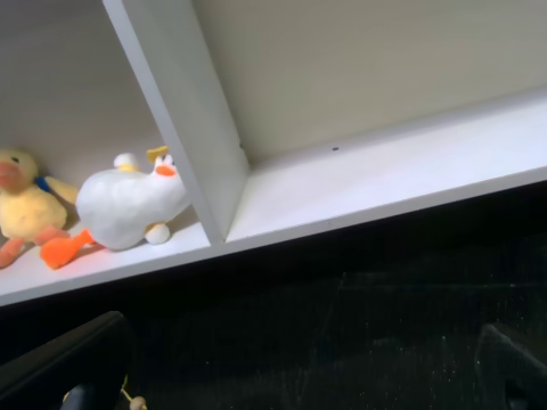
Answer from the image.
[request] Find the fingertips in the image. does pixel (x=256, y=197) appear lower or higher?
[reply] higher
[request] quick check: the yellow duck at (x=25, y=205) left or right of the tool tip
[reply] left
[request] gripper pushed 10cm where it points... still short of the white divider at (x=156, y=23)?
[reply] yes
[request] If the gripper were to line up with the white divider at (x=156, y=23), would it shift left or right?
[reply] left
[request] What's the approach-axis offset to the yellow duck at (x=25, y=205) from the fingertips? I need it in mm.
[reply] about 285mm
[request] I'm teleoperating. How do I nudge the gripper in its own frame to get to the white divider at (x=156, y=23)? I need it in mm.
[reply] left: 124mm, then up: 64mm, then forward: 251mm
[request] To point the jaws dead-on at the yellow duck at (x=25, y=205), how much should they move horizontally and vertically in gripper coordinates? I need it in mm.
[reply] left: 320mm, then down: 118mm
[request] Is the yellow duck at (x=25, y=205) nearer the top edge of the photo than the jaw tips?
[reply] yes
